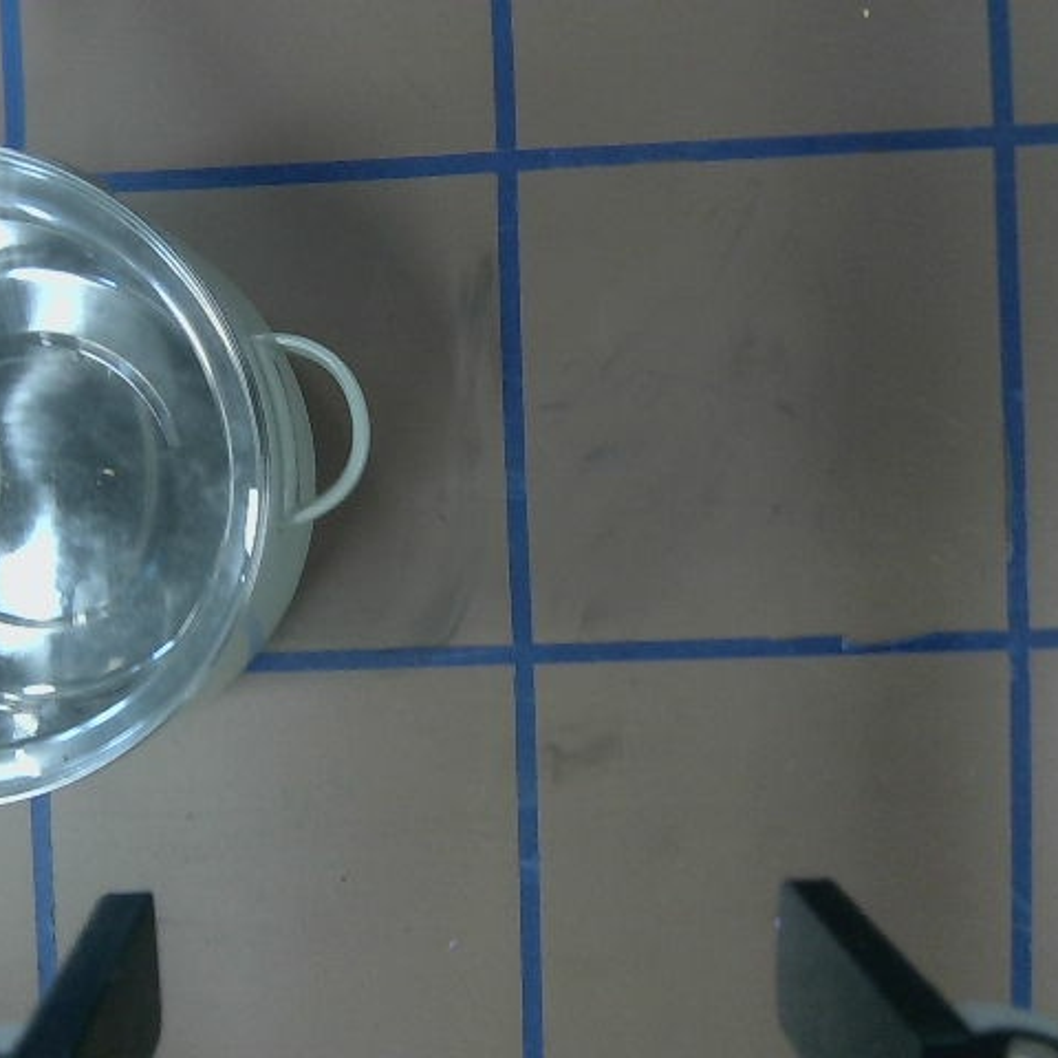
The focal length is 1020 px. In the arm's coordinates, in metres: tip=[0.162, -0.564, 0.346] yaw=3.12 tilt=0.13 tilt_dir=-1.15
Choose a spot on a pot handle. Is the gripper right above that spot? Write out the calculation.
Pot handle: pixel (298, 347)
Spot straight below the gripper: (450, 662)
Offset right in the image: about -0.054 m
Offset up in the image: about 0.131 m
Image right, in the arm's axes = (cos(yaw), sin(yaw)) = (cos(3.12), sin(3.12)) = (-1.000, 0.022)
Image up, in the arm's axes = (-sin(yaw), cos(yaw)) = (-0.022, -1.000)
Move = offset right * image right + offset up * image up = -0.054 * (-1.000, 0.022) + 0.131 * (-0.022, -1.000) = (0.051, -0.132) m
Target = tip + move = (0.162, -0.564) + (0.051, -0.132) = (0.213, -0.696) m
Distance to move = sqrt(0.051^2 + (-0.132)^2) = 0.142 m
Lined up (within 0.02 m)? 0.142 >= 0.02, so no
